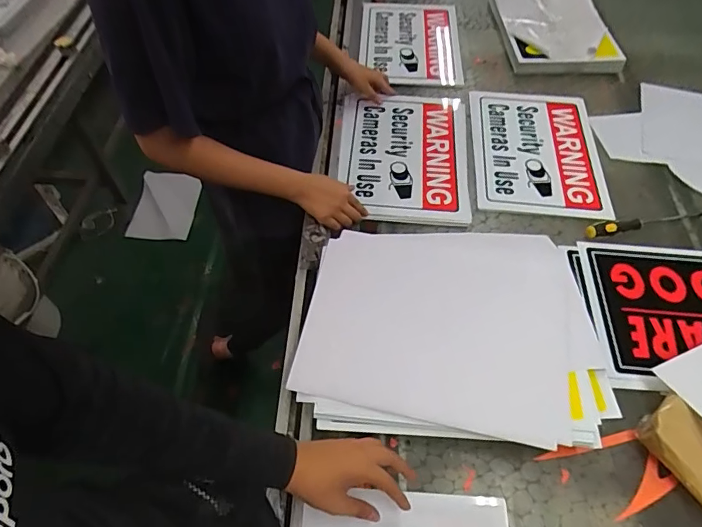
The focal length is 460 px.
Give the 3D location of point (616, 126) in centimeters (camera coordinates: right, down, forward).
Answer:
(59.3, -30.6, 103.1)

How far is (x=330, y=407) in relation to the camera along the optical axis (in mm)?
606

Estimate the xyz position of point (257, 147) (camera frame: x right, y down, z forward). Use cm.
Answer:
(-17.6, -21.8, 84.6)

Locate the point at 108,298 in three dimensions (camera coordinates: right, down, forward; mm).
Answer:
(-920, 132, 1708)

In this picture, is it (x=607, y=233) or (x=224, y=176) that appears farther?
(x=607, y=233)

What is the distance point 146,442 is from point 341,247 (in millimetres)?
400

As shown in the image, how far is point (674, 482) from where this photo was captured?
0.626m

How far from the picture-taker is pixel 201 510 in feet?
1.538

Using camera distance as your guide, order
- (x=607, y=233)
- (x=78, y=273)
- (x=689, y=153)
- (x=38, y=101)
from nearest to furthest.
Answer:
(x=607, y=233) → (x=689, y=153) → (x=38, y=101) → (x=78, y=273)

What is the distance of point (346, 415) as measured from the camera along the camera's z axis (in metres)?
0.603

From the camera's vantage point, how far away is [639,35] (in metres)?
1.208

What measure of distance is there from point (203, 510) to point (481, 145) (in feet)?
2.711

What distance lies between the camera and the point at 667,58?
116.8 cm

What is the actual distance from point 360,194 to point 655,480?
2.061 ft

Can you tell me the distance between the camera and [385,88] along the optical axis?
106.6cm

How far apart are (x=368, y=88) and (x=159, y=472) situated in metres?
0.885

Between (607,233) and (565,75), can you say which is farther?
(565,75)

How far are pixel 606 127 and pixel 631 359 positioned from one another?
1.853 feet

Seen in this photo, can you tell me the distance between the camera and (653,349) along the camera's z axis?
72.7 centimetres

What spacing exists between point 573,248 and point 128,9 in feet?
2.561

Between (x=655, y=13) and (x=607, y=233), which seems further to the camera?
(x=655, y=13)

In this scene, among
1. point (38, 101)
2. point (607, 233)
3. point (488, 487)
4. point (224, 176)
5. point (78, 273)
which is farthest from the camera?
point (78, 273)

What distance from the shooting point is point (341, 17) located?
3.984 ft
